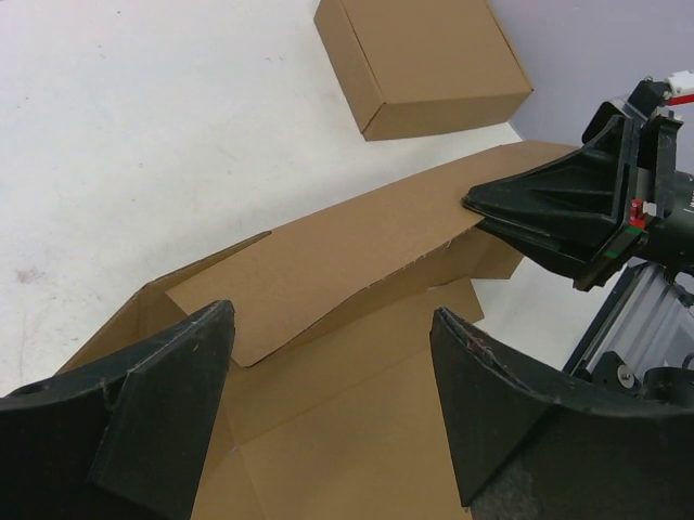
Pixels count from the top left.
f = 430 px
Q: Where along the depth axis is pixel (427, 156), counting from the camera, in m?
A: About 0.564 m.
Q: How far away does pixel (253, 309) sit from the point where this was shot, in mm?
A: About 188 mm.
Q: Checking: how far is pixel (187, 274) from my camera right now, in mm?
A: About 199 mm.
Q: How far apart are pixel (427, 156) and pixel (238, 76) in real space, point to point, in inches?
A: About 10.1 in.
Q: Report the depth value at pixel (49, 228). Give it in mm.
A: About 369 mm.
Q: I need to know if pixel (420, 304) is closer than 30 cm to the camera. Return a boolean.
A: False
